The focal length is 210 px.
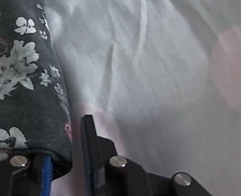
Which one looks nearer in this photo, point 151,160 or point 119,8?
point 151,160

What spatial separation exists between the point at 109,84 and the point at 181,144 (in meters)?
0.071

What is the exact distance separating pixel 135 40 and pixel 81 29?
0.048 m

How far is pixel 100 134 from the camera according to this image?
0.508ft

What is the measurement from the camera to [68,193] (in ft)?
0.479

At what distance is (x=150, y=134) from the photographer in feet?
0.504

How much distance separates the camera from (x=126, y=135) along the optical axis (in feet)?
0.505

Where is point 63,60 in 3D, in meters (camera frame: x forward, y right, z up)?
(0.169, -0.047, 0.031)

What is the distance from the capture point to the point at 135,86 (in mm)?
162

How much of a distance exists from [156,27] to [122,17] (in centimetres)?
3.1

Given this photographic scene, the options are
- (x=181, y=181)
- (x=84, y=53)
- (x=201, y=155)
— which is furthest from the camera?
(x=84, y=53)

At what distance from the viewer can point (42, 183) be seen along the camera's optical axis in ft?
0.236

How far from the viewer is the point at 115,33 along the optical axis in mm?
172

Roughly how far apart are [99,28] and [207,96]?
0.346 feet

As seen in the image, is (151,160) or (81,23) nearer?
(151,160)

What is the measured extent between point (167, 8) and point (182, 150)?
0.388 feet

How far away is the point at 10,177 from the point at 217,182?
0.142 metres

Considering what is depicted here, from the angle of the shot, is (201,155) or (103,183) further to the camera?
(201,155)

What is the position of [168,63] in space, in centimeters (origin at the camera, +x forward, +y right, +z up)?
(16.4, 3.9, 2.5)

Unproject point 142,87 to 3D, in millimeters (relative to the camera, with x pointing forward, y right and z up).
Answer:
(161, 17, 8)

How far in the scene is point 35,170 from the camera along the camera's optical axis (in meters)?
0.077

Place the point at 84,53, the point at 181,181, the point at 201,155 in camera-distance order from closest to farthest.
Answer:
the point at 181,181 < the point at 201,155 < the point at 84,53

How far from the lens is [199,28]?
169 mm
